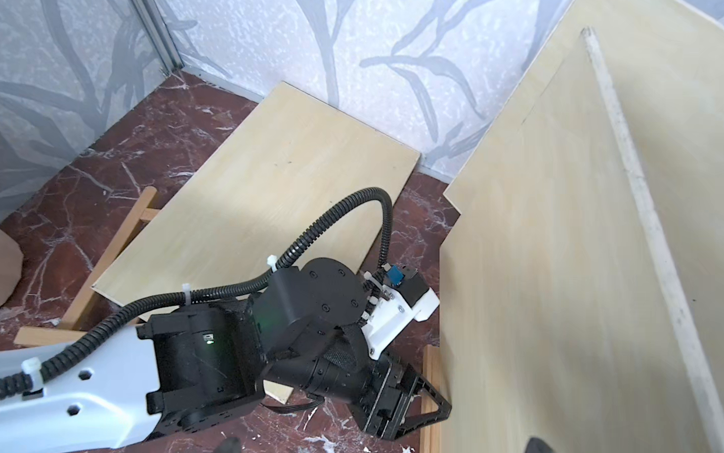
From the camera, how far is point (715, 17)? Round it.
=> 33 centimeters.
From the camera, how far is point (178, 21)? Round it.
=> 71 centimeters.
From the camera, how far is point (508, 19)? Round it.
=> 42 centimeters.
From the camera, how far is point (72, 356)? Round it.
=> 20 centimeters.
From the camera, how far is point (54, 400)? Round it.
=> 18 centimeters.
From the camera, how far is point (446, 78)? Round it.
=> 52 centimeters.
